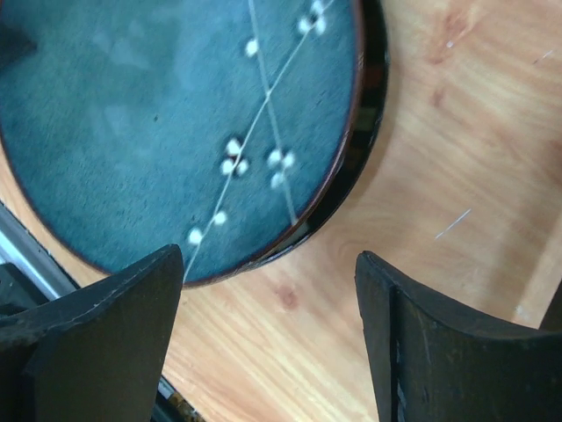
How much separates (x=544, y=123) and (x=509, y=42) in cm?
4.3

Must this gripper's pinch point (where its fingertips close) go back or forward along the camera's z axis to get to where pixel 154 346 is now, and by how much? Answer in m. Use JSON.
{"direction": "back", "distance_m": 0.033}

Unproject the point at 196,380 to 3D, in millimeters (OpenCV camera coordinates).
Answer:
(-59, 119, 264)

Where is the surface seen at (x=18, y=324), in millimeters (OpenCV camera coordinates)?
(-51, 22, 73)

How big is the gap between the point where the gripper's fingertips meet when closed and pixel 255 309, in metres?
0.104

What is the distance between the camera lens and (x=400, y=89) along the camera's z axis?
199mm

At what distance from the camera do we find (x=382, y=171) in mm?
207

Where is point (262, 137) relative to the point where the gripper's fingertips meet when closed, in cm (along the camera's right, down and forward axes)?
(-0.3, -5.3, 3.3)

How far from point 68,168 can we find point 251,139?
0.115 meters

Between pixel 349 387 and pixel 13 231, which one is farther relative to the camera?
pixel 13 231

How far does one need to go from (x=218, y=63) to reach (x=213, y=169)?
53mm

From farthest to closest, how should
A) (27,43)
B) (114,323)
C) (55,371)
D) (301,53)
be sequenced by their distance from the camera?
(27,43), (301,53), (114,323), (55,371)

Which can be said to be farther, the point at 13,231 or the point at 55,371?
the point at 13,231

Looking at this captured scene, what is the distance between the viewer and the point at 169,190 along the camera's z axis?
0.671 ft

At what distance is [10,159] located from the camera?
0.217m

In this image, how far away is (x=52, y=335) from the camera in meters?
0.067

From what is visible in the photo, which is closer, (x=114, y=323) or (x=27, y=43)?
(x=114, y=323)

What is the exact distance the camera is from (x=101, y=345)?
8.4 centimetres

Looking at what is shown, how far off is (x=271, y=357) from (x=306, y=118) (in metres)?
0.155

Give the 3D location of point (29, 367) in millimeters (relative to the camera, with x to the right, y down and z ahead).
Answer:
(-41, 25, 61)

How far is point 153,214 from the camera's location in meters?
0.206

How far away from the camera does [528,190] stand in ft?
0.604

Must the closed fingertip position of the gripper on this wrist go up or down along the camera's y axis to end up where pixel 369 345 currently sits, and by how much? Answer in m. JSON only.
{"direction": "down", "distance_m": 0.027}

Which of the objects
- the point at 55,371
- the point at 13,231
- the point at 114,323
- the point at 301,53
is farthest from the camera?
the point at 13,231

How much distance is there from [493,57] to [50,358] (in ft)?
0.696

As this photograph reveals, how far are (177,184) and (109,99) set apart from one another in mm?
65

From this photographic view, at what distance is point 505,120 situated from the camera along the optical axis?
0.603ft
